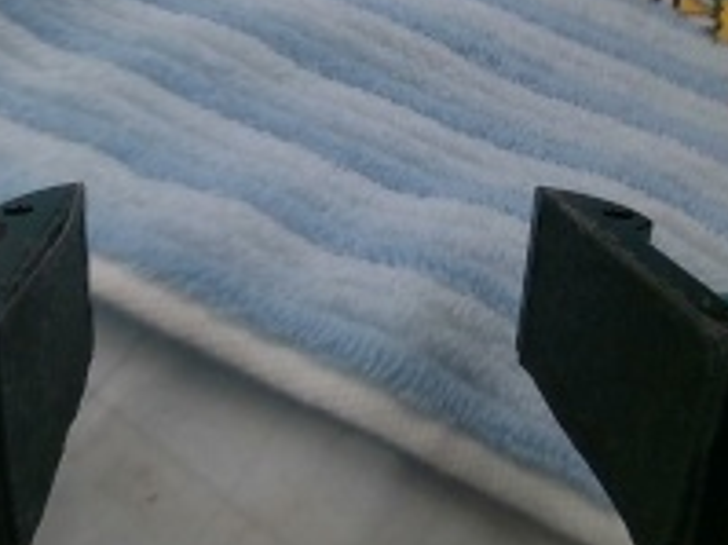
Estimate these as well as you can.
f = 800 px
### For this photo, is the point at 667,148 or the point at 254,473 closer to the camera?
the point at 254,473

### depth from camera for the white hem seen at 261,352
12.0 centimeters

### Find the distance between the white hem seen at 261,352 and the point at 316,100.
5.3 centimeters

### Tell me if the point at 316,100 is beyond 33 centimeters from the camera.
nope

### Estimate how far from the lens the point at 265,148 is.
13.8 centimeters

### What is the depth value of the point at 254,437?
11.5 centimeters

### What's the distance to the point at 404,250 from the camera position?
12.6 centimeters

